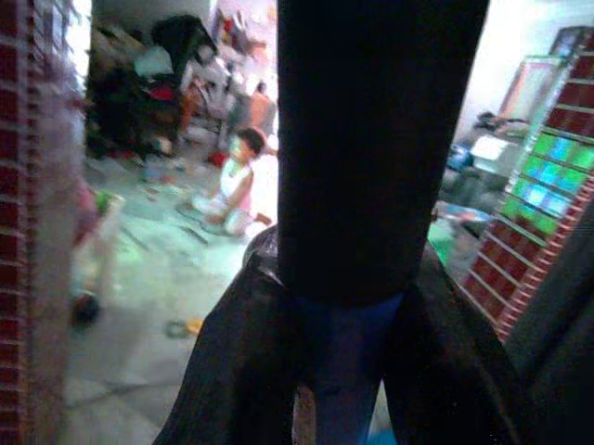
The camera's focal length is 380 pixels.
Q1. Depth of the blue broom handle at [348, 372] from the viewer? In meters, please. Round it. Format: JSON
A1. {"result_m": 0.07}

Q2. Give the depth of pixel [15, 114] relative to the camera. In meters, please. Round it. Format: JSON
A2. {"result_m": 0.45}

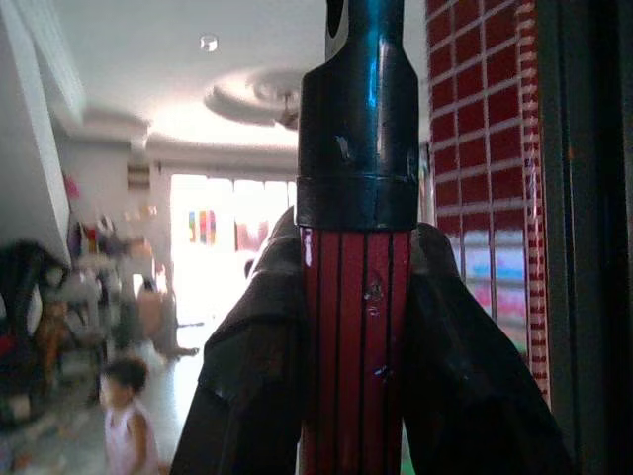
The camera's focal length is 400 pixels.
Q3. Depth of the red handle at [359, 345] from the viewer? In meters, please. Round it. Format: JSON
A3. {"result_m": 0.07}

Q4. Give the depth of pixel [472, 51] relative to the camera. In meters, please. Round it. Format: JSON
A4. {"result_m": 0.57}

